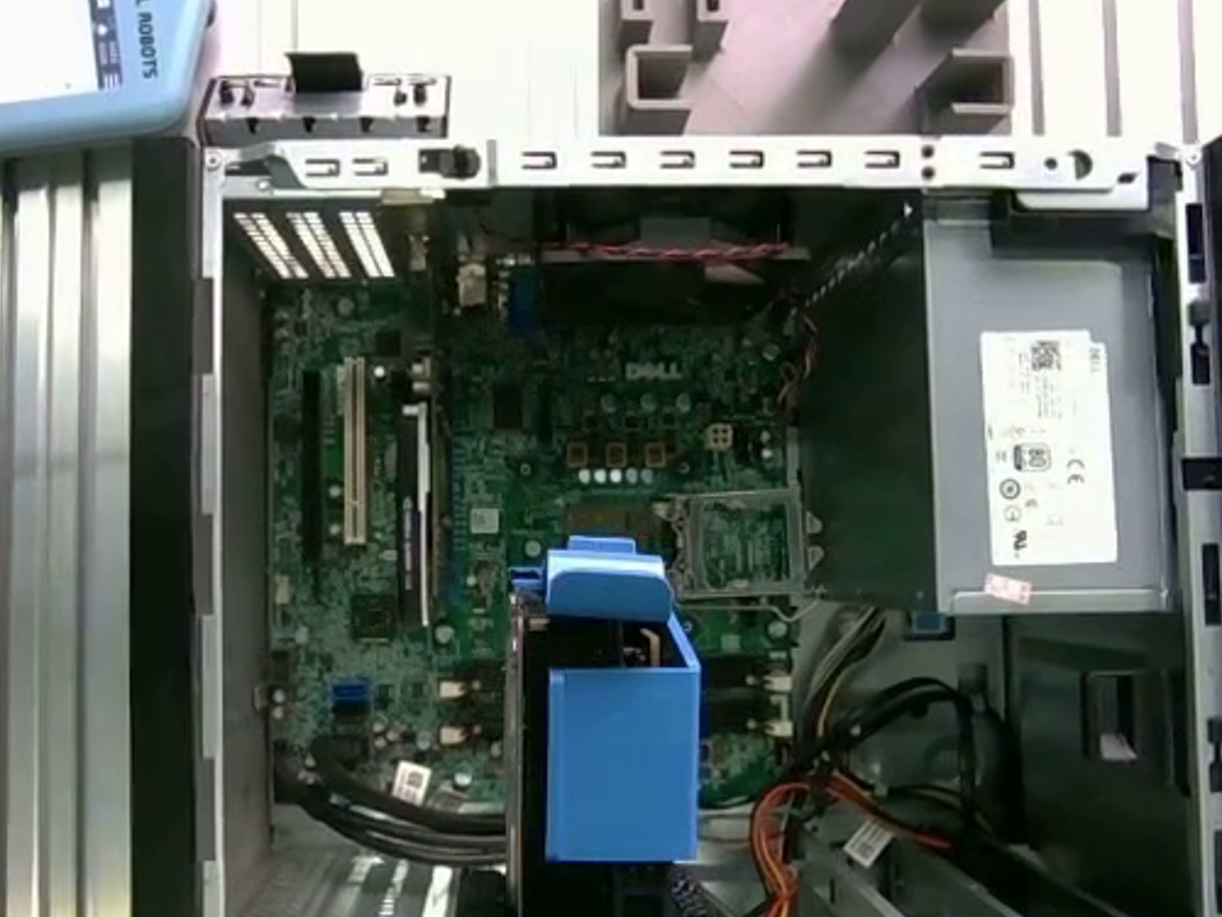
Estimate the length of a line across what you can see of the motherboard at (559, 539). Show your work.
Actual size ~ 24.4 cm
Edge pixels: (272, 539), (797, 539)
Apparent size = 797 - 272 = 525 px
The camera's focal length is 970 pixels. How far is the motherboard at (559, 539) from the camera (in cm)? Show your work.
Depth = focal length * actual size / apparent size = 970 * 24.4 / 525 = 45.1 cm
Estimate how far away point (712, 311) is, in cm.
39.1
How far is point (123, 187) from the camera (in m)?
0.48
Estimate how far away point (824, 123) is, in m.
0.48
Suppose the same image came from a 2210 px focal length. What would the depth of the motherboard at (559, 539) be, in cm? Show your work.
Depth = focal length * actual size / apparent size = 2210 * 24.4 / 525 = 102.7 cm
